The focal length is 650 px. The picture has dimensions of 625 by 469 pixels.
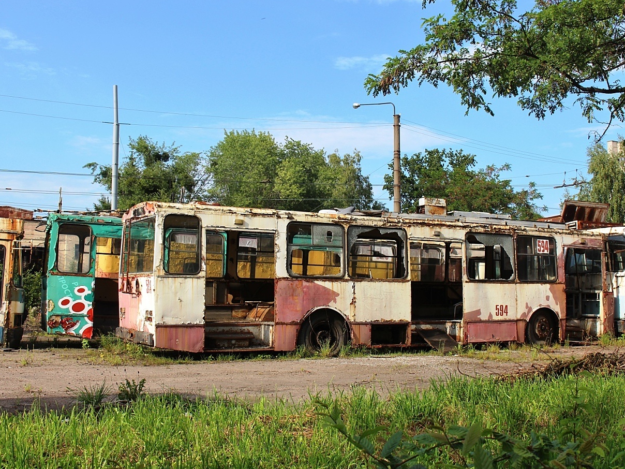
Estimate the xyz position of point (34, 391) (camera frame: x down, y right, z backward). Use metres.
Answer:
(1.93, -3.41, -7.99)

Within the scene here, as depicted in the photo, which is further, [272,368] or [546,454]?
[272,368]

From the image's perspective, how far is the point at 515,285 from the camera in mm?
14947

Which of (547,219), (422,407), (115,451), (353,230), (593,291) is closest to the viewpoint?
(115,451)

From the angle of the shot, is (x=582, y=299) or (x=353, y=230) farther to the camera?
(x=582, y=299)

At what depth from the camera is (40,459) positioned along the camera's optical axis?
4261 mm

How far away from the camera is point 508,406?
19.8 feet

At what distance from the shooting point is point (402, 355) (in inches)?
508

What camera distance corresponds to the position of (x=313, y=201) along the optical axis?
66138 millimetres

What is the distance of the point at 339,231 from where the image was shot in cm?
1305

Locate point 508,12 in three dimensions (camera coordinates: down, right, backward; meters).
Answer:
(-4.01, 3.54, -11.58)

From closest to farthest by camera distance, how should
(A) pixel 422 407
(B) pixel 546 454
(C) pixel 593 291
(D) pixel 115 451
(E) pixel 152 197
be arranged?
1. (B) pixel 546 454
2. (D) pixel 115 451
3. (A) pixel 422 407
4. (C) pixel 593 291
5. (E) pixel 152 197

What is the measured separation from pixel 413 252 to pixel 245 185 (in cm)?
5084

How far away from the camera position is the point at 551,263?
613 inches

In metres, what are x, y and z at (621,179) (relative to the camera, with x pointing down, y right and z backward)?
(-3.90, 22.08, -45.81)

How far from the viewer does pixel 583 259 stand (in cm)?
1647

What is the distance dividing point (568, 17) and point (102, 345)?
10578mm

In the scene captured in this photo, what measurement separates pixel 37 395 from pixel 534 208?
48.0m

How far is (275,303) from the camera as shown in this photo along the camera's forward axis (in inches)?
479

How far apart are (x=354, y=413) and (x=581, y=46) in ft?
25.1

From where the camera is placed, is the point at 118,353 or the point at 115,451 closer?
the point at 115,451

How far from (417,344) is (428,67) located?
5.87 m

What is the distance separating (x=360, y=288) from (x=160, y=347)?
4.16 m
